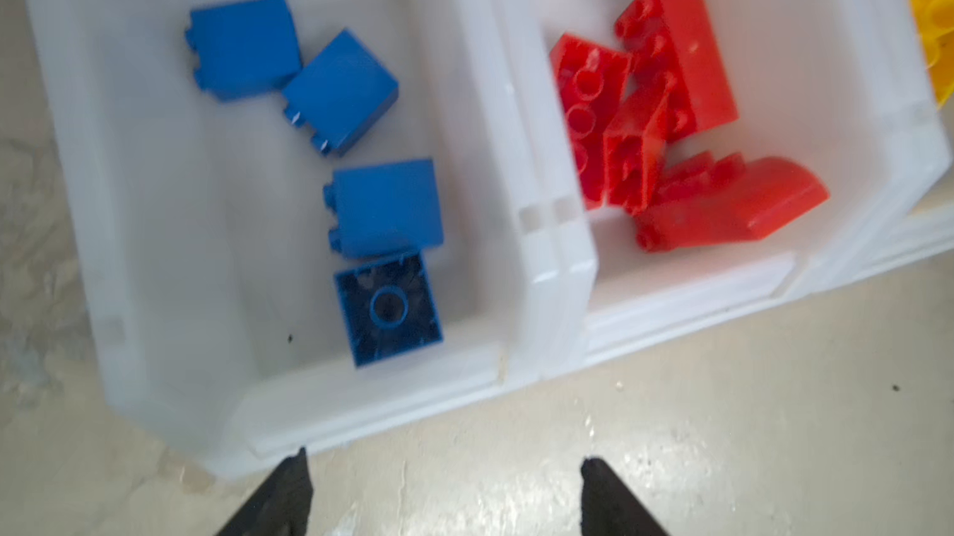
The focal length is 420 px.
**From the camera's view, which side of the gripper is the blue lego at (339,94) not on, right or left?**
right

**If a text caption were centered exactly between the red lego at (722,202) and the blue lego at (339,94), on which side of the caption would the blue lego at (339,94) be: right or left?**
left

